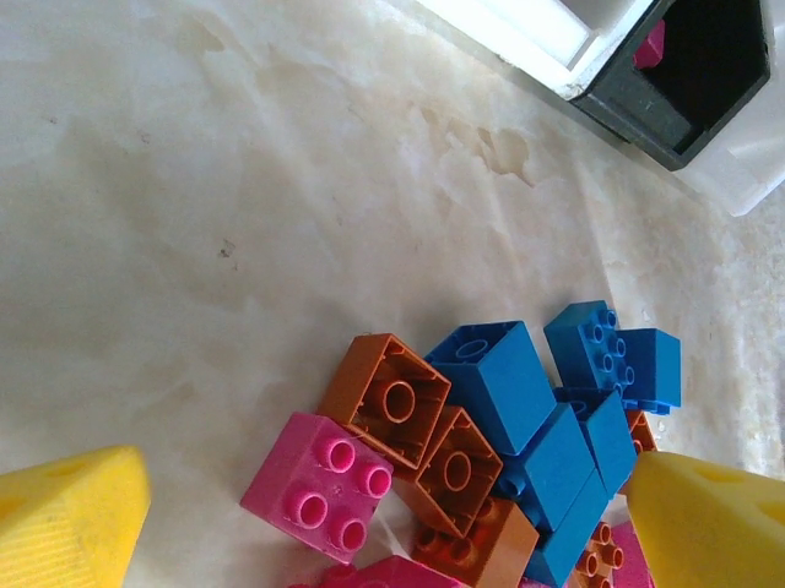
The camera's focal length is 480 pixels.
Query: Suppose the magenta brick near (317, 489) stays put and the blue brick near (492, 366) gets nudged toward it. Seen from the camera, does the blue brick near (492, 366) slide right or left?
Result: Left
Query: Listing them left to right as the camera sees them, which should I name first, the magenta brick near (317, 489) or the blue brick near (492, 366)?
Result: The magenta brick
